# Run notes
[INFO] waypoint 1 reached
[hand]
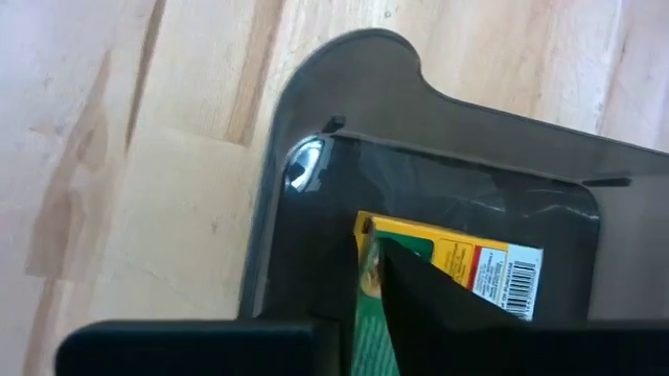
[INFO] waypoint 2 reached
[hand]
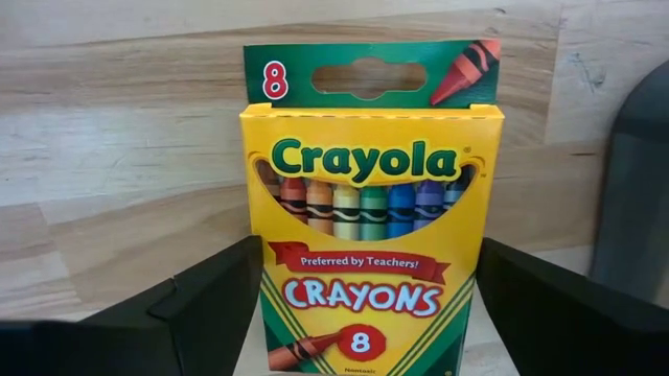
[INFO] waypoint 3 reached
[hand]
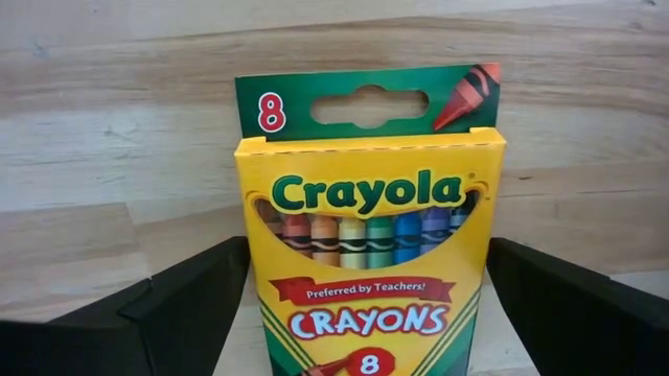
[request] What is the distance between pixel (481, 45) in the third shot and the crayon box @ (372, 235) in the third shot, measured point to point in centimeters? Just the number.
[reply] 6.0
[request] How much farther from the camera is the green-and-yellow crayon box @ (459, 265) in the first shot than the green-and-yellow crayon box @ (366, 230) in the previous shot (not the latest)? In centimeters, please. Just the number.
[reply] 2.5
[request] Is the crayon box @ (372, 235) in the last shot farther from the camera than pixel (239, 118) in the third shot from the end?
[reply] No.
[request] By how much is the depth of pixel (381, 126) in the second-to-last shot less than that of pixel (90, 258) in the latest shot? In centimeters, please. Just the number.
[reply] 2.6
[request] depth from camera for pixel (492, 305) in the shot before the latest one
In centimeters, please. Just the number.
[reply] 9.5
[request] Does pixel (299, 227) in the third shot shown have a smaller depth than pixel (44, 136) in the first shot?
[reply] Yes.
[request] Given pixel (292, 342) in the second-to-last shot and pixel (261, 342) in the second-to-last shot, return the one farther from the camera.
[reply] pixel (261, 342) in the second-to-last shot
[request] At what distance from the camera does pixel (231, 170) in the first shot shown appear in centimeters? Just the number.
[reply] 15.4
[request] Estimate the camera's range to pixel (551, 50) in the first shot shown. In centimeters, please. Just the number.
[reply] 20.8
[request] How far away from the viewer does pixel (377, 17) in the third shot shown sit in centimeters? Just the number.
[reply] 9.0
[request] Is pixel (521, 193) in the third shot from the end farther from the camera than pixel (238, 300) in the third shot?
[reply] Yes.
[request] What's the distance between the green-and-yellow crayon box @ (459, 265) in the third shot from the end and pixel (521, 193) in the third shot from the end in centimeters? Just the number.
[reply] 7.6
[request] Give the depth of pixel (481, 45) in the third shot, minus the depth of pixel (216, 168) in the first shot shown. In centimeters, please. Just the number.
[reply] -6.1
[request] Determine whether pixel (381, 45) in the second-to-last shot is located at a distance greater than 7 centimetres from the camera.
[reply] Yes.
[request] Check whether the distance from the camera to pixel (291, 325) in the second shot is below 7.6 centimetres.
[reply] No.
